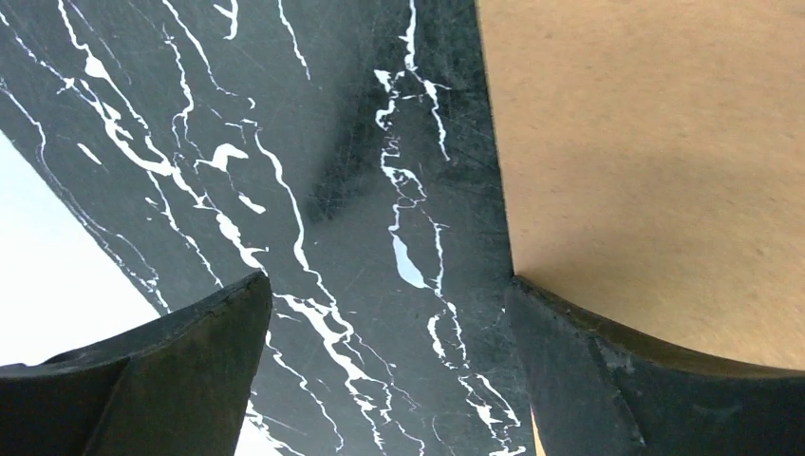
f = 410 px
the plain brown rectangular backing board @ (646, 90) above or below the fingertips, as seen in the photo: above
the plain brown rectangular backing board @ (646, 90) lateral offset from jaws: right by 6.7 centimetres
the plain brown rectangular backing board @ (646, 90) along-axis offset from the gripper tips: 1.2 centimetres
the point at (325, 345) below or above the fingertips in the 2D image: below
